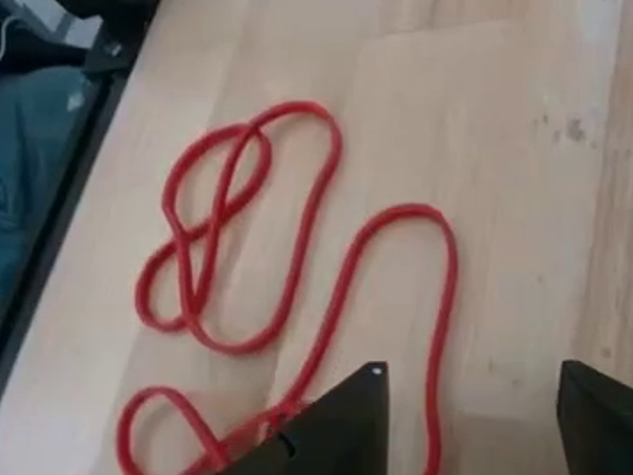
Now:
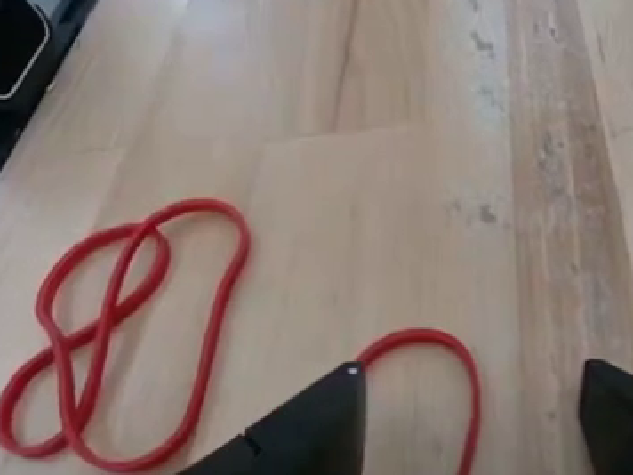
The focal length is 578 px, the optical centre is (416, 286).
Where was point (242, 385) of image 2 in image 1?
[326, 287]
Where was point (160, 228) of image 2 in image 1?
[263, 130]
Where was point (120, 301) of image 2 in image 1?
[228, 200]
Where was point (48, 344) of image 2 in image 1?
[172, 236]
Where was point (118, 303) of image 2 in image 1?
[226, 201]
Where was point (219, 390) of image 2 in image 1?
[307, 290]
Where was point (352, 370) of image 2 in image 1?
on the gripper
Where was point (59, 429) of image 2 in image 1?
[180, 313]
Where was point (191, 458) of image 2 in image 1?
[281, 353]
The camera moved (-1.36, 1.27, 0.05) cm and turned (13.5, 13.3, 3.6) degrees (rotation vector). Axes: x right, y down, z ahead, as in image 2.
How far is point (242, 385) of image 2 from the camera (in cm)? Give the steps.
Match in image 1: (326, 287)
Lens distortion: small
Corrected for the turn = (326, 287) rotated by (-13.5, -13.3, -3.6) degrees = (180, 442)
Shift in x = 180 − 242 = -62 px
Pixels from centre = 180 − 416 = -236 px
Depth = (focal length × move right − pixels from centre × move ahead) / shift = (578 × (-1.36) − (-236) × 0.05) / (-62) = (-786.08 − (-11.8)) / (-62) = -774.28 / (-62) = 12.5 cm
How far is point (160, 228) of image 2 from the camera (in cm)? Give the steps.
Match in image 1: (263, 130)
Lens distortion: small
Corrected for the turn = (263, 130) rotated by (-13.5, -13.3, -3.6) degrees = (109, 277)
Shift in x = 109 − 160 = -51 px
Pixels from centre = 109 − 416 = -307 px
Depth = (focal length × move right − pixels from centre × move ahead) / shift = (578 × (-1.36) − (-307) × 0.05) / (-51) = (-786.08 − (-15.35)) / (-51) = -770.73 / (-51) = 15.1 cm
